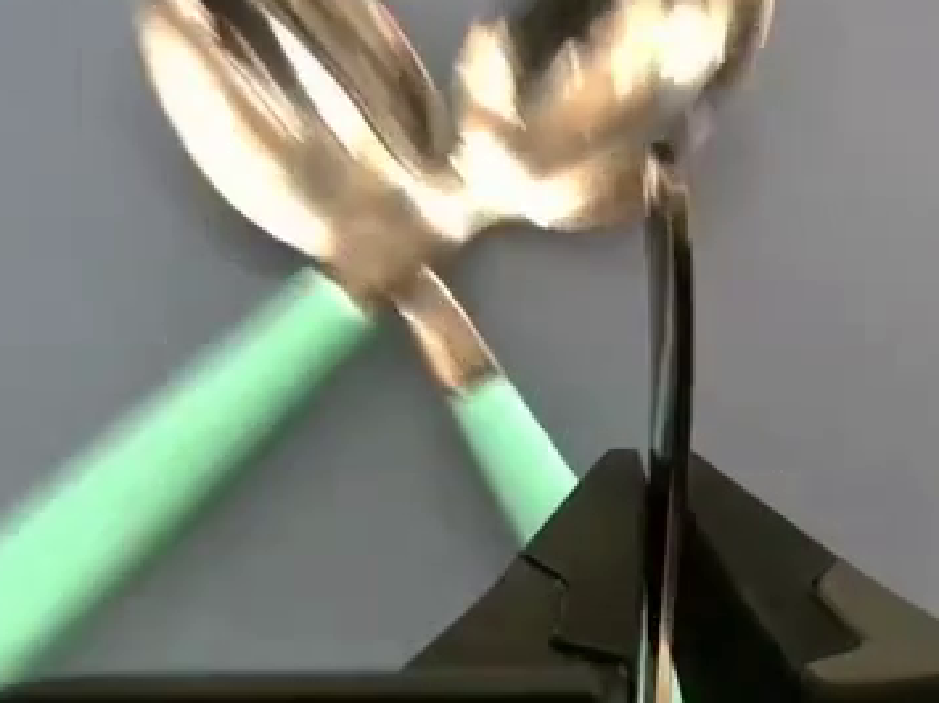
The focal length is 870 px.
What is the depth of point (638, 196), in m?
0.150
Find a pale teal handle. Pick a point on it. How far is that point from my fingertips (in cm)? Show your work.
Where the fingertips would meet: at (670, 505), depth ~ 10.9 cm
Pale teal handle: at (27, 577), depth ~ 14.7 cm
Forward = object depth - fingertip depth = 14.7 - 10.9 = 3.8 cm
Right of the fingertips ~ -10.6 cm
Down from the fingertips ~ 1.9 cm
Total distance = sqrt(forward**2 + right**2 + down**2) = sqrt(3.8**2 + (-10.6)**2 + 1.9**2) = 11.4 cm
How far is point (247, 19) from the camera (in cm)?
14.2
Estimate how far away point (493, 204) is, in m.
0.148
